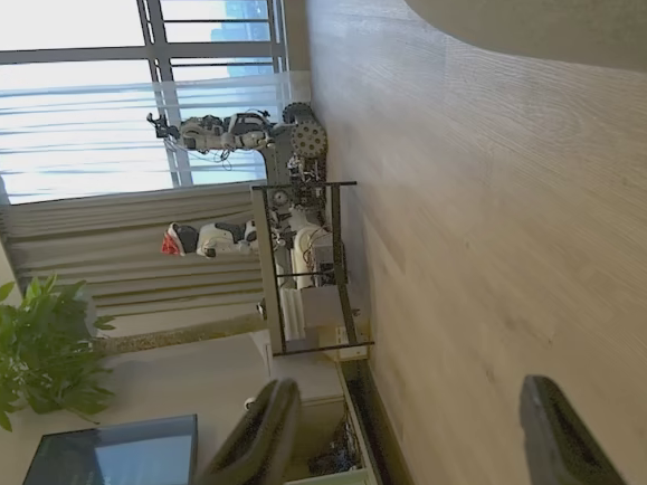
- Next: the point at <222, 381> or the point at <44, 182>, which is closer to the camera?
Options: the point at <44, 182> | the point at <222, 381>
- the point at <222, 381>
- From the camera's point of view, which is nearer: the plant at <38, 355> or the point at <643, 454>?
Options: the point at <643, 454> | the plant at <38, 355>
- the point at <643, 454>
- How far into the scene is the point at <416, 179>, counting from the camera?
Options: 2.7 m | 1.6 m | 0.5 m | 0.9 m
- 1.6 m
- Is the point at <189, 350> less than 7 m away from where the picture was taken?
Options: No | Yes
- Yes
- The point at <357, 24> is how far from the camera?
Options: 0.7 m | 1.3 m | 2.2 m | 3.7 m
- 2.2 m
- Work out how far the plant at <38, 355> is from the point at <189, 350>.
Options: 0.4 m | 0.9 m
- 0.9 m
